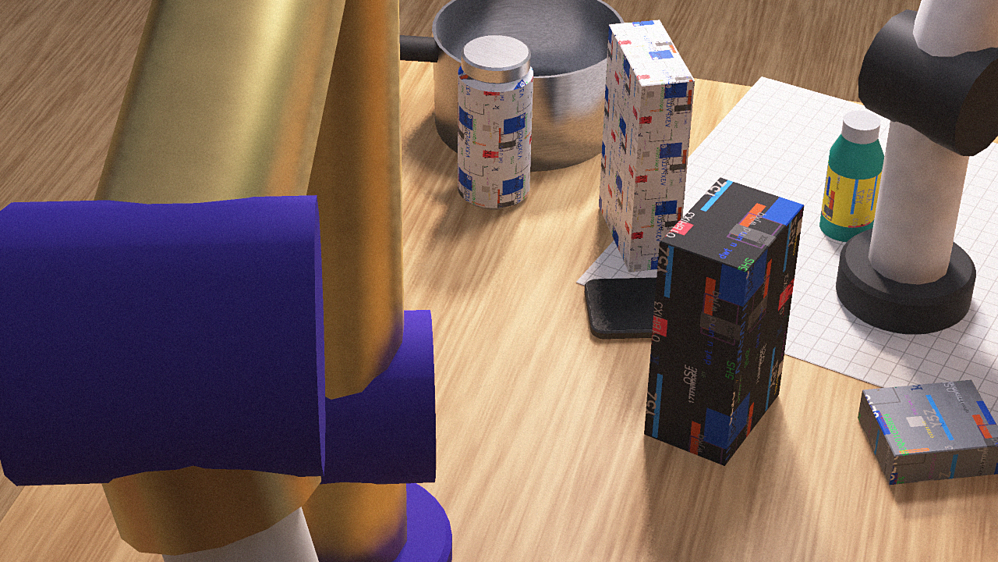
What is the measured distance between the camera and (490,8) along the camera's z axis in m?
1.756

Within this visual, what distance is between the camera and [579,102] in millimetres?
1645

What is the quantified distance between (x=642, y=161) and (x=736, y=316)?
236 mm

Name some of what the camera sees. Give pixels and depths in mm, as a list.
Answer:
- box (721, 318): 1302 mm
- jar (494, 122): 1568 mm

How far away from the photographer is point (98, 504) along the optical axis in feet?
4.361

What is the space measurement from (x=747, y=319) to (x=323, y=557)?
1.072 feet

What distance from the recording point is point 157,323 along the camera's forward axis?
0.680 m

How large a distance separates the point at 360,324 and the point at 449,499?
26.3 cm

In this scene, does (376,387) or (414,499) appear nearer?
(376,387)

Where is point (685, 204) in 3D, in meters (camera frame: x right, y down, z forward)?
(0.158, -0.064, 1.636)

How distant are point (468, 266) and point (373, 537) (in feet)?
1.283

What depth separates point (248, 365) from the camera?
0.681 metres

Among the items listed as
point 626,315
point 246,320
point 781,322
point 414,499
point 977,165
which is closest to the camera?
point 246,320

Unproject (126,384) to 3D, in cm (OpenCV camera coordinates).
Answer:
(-13.1, 3.6, 68.0)

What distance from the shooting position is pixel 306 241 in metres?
0.695

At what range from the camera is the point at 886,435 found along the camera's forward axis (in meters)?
1.357

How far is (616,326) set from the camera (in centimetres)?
148.5

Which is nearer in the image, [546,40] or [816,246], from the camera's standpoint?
[816,246]
